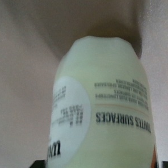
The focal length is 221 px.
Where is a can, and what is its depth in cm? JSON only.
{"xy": [102, 123], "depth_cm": 12.2}
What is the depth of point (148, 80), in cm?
22.4
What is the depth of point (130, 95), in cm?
13.6
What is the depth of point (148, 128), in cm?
13.8
